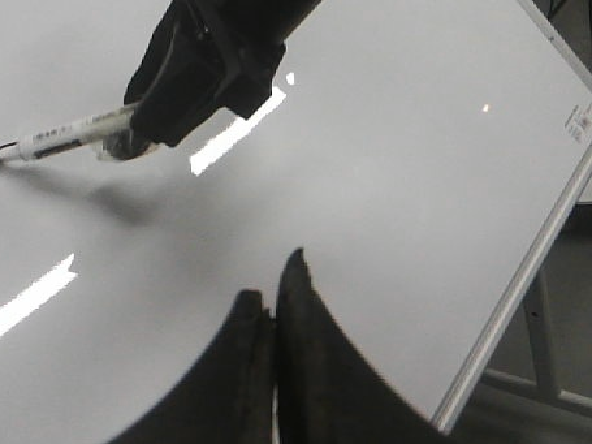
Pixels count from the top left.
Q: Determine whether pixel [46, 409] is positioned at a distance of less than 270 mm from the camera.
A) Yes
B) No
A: B)
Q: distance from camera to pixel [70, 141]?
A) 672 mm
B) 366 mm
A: B)
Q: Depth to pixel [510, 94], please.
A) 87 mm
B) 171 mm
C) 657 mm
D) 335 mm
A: C)
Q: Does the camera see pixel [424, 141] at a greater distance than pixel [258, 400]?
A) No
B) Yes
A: B)
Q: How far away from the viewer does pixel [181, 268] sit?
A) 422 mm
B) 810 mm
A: A)
